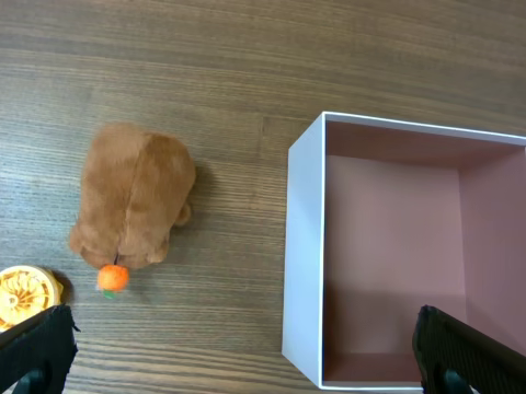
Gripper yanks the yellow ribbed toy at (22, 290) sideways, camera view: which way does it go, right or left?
Right
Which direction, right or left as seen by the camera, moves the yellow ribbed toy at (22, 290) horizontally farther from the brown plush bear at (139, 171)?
Left
